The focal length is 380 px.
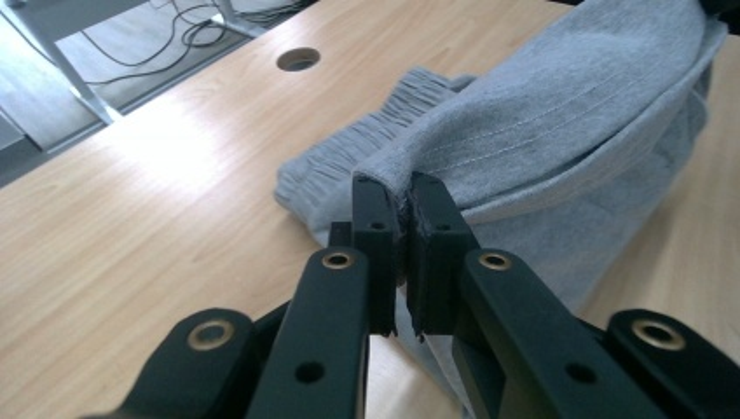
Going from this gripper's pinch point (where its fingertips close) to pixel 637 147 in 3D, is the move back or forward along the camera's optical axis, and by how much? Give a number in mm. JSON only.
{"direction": "forward", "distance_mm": 45}

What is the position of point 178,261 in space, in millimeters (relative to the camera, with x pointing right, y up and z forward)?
(-134, -36, 264)

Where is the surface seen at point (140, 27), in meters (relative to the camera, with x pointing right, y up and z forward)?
(-1.216, 0.968, 1.990)

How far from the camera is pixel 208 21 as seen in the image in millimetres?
1947

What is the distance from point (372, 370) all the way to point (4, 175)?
5.681ft

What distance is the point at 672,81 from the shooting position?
0.143m

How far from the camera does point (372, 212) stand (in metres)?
0.091

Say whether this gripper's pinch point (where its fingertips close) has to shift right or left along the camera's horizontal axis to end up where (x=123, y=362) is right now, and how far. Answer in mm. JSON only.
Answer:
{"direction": "left", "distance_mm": 151}

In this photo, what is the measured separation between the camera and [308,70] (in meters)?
0.403

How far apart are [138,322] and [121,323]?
0.038 ft

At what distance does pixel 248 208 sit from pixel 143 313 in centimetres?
9.8

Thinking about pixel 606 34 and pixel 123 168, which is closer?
pixel 606 34

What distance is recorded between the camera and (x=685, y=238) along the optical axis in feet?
0.779

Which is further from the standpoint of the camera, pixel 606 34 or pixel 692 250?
pixel 692 250

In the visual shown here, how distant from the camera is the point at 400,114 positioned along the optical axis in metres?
0.286

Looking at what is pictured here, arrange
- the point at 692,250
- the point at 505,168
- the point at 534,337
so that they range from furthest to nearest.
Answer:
the point at 692,250 → the point at 505,168 → the point at 534,337

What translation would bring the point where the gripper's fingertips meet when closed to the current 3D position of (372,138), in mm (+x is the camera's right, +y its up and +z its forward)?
(-3, 46, 163)

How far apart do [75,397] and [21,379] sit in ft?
0.132

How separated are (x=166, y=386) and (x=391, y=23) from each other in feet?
1.555

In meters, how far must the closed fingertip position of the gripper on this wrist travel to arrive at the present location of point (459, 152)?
0.034

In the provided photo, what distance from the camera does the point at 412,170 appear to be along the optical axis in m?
0.119

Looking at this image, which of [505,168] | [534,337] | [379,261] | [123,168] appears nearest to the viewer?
[534,337]

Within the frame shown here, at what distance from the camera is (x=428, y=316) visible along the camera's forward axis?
87 millimetres

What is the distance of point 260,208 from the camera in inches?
11.30

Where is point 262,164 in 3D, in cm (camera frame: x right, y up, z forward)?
(-9.0, 3.8, 31.8)

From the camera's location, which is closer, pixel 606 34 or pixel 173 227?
pixel 606 34

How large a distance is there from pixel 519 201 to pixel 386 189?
49 millimetres
